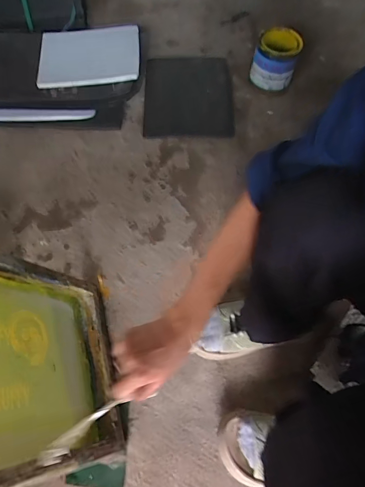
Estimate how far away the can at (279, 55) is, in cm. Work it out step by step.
Edges: (286, 27), (263, 90)
Actual span ≈ 17.5 cm
Span in the image = sqrt((286 - 263)^2 + (90 - 27)^2) = 67 px
Focal length ≈ 360 px
Depth = focal length * actual span / span in the image = 360 * 17.5 / 67 = 94.0 cm
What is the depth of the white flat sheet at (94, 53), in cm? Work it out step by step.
Edges: (39, 61), (140, 52)
Actual span ≈ 31.8 cm
Span in the image = sqrt((140 - 39)^2 + (61 - 52)^2) = 101 px
Depth = focal length * actual span / span in the image = 360 * 31.8 / 101 = 113.3 cm
